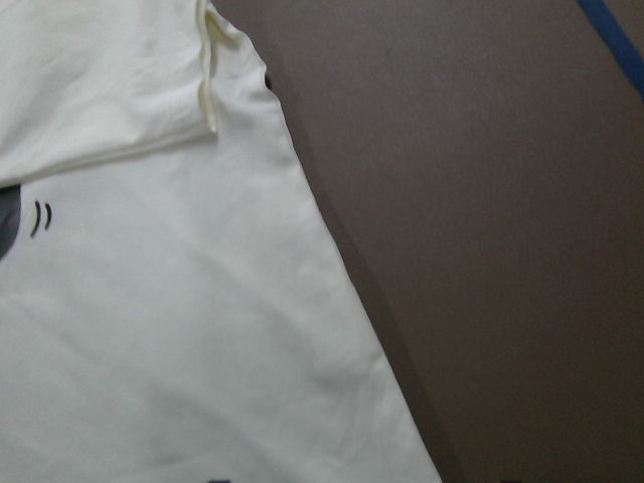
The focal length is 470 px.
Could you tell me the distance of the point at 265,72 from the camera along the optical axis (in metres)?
0.255

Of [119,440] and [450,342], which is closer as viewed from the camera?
[450,342]

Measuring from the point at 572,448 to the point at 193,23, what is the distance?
28.5 centimetres

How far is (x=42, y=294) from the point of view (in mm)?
264

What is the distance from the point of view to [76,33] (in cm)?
29.1

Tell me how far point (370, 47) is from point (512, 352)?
0.167m

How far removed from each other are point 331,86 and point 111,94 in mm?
134

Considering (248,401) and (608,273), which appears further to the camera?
(248,401)

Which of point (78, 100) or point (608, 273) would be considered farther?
point (78, 100)

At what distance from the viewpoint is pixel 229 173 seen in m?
0.249

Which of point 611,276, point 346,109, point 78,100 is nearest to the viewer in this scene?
point 611,276

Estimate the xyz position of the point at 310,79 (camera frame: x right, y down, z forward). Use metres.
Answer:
(-0.007, -0.087, 0.252)

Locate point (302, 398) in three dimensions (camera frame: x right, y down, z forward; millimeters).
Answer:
(-10, 73, 214)

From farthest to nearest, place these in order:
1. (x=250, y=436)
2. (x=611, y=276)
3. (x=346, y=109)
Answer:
(x=346, y=109) → (x=250, y=436) → (x=611, y=276)

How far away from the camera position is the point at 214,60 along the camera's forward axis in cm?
26.4

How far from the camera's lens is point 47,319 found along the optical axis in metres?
0.259

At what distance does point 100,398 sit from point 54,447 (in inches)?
1.37

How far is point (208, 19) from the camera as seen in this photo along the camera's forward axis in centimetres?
26.6

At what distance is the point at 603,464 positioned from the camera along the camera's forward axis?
183mm

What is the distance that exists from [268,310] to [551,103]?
0.544 ft

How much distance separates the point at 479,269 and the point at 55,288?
0.228 metres

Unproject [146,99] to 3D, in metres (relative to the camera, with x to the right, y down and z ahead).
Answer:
(-0.102, -0.081, 0.268)

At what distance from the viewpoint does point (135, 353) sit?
9.48 inches
